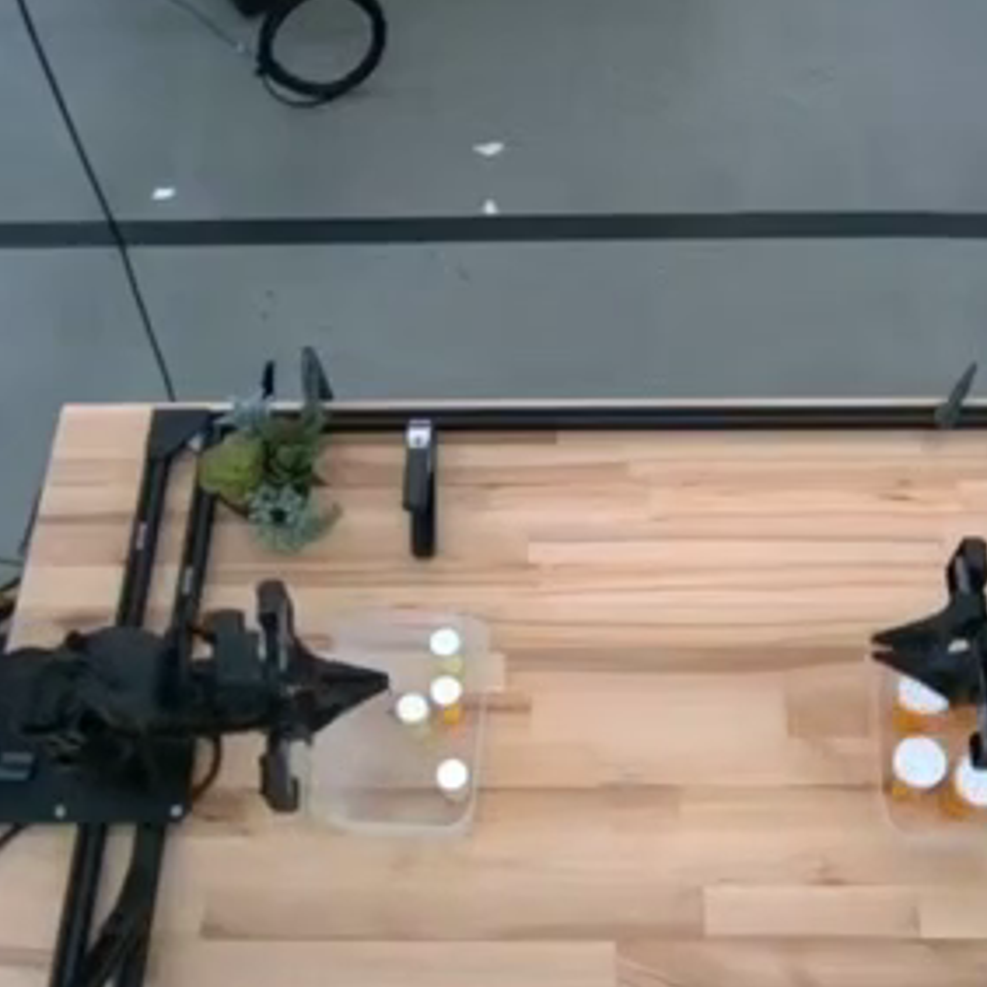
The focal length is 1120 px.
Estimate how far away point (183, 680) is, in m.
0.858
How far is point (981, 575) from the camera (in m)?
0.894
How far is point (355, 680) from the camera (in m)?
0.896
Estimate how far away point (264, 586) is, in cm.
89.7
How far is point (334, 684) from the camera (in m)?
0.902
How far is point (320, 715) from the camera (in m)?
0.890
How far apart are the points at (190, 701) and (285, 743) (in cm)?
7.7
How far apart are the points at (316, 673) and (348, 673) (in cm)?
2.5
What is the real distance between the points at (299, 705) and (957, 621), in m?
0.513
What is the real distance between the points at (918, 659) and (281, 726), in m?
0.492
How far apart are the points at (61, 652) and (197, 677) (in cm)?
10.3
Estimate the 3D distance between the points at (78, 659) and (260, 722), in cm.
14.1
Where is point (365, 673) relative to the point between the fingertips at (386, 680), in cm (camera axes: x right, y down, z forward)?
-1.6, -0.6, -0.6
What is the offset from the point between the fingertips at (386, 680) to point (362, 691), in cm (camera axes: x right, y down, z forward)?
-1.7, 0.7, -1.4
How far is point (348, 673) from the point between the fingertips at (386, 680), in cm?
3.1
